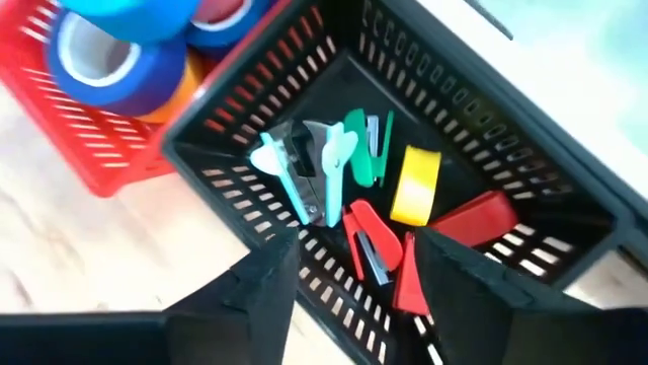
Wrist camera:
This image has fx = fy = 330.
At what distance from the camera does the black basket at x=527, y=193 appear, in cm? 15.0
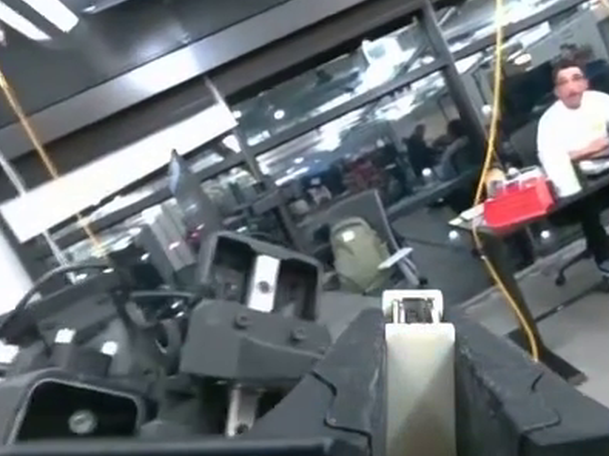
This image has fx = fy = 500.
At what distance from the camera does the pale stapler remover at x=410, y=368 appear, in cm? 8.5
